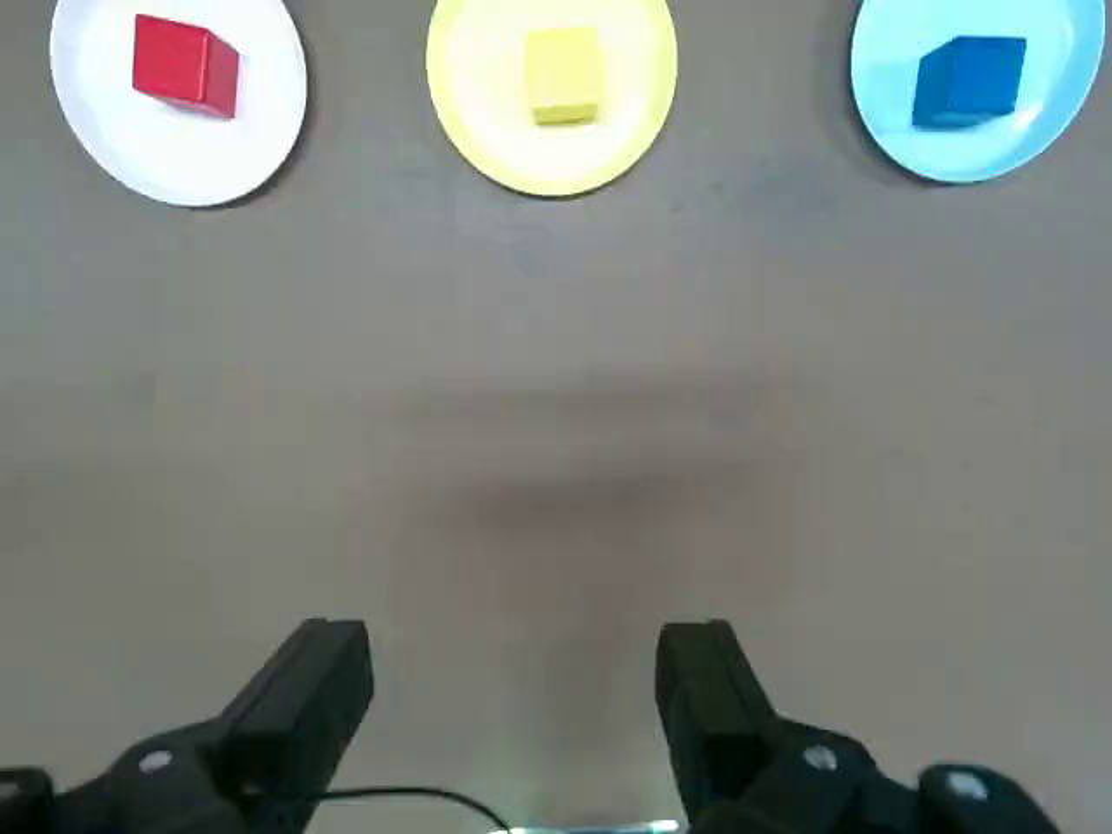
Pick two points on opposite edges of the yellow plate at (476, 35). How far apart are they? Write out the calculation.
Physical span ≈ 17.8 cm
Edges: (433, 98), (671, 98)
Span in pixels = 671 - 433 = 238 px
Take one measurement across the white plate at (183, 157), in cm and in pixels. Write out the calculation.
Physical span ≈ 18.3 cm
Edges: (59, 103), (306, 103)
Span in pixels = 306 - 59 = 247 px
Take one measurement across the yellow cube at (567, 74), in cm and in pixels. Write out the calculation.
Physical span ≈ 5.1 cm
Edges: (526, 78), (601, 72)
Span in pixels = √((601 - 526)² + (78 - 72)²) = 75 px
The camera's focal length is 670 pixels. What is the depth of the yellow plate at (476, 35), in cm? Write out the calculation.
Distance from the camera = focal length × physical span / span in pixels = 670 × 17.8 / 238 = 50.1 cm
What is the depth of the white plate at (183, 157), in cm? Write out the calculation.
Distance from the camera = focal length × physical span / span in pixels = 670 × 18.3 / 247 = 49.6 cm
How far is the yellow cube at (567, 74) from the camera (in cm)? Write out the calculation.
Distance from the camera = focal length × physical span / span in pixels = 670 × 5.1 / 75 = 45.6 cm
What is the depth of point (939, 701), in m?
0.64
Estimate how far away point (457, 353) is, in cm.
55.6
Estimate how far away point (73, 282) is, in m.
0.54
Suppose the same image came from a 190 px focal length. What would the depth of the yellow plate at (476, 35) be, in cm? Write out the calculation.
Distance from the camera = focal length × physical span / span in pixels = 190 × 17.8 / 238 = 14.2 cm
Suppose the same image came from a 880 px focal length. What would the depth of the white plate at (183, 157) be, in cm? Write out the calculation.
Distance from the camera = focal length × physical span / span in pixels = 880 × 18.3 / 247 = 65.2 cm
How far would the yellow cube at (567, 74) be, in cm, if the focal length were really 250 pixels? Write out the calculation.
Distance from the camera = focal length × physical span / span in pixels = 250 × 5.1 / 75 = 17.0 cm
